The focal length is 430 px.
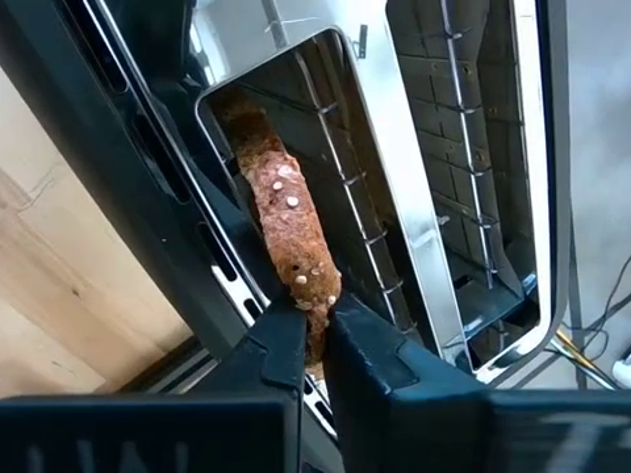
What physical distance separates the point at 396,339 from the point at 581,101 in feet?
6.633

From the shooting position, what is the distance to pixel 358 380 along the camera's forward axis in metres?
0.073

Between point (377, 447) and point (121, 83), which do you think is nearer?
point (377, 447)

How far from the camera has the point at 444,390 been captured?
0.060 meters

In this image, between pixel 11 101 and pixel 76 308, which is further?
pixel 76 308

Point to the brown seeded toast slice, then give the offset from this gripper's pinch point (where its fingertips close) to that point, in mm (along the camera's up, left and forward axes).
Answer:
(283, 216), offset (24, 8, -15)

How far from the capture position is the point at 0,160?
0.227 m

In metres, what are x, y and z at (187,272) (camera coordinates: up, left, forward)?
(-0.010, 0.034, 0.113)

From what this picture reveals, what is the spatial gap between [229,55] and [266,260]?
0.175ft

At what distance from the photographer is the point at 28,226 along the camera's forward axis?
24.6 centimetres

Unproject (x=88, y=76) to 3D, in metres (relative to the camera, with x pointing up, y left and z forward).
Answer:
(0.033, 0.047, 0.085)

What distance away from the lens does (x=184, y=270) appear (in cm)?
11.2

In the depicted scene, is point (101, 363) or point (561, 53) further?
point (101, 363)

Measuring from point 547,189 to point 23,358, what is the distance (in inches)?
12.54

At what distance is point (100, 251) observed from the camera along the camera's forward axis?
0.272m

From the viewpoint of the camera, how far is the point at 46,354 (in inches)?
11.04

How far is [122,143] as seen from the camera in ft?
0.305

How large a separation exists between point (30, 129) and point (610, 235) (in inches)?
99.94
